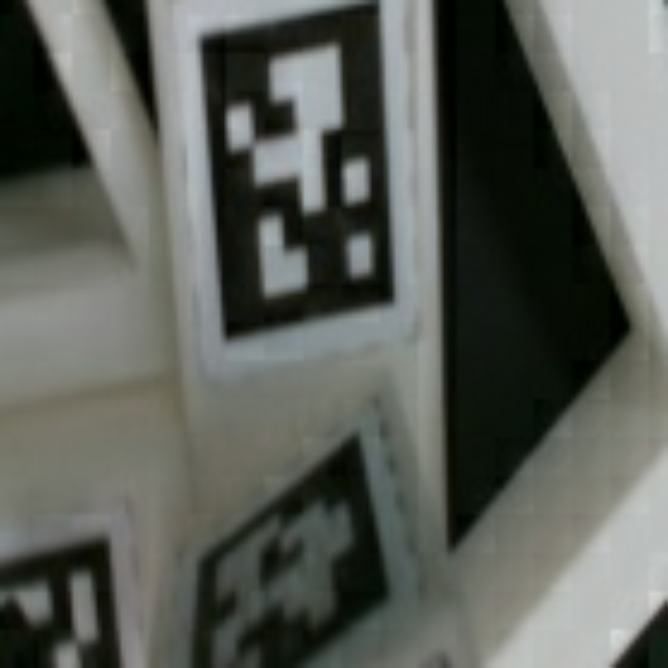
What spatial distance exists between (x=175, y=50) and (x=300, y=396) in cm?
2.6

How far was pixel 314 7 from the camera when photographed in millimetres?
80

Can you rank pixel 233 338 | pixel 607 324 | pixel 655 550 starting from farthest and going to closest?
1. pixel 607 324
2. pixel 655 550
3. pixel 233 338

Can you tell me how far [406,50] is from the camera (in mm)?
82

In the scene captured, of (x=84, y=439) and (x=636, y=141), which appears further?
(x=636, y=141)

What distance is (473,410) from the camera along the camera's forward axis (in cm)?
20.1

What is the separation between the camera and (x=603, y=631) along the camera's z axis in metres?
0.18

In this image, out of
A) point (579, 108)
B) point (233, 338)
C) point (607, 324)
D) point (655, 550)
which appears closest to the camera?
point (233, 338)

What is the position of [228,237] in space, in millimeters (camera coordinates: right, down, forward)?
(-12, -6, 83)

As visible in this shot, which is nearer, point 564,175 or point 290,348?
point 290,348

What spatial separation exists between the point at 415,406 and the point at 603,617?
11.2 centimetres

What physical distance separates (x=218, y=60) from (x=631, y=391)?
14.3 centimetres

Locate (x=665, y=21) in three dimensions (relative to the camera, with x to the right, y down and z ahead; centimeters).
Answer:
(6.8, -3.6, 15.6)

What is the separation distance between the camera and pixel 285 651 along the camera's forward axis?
0.228 feet

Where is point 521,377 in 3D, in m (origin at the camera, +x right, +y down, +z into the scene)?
(0.049, 0.006, 0.201)

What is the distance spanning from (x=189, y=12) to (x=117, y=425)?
0.03 m

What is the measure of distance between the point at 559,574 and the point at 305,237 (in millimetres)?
117

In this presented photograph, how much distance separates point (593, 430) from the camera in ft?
0.64

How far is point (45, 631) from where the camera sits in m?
0.09

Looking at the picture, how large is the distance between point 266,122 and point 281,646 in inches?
1.22

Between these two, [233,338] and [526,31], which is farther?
[526,31]

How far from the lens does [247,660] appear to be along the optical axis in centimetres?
7.2

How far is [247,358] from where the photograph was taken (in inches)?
3.39
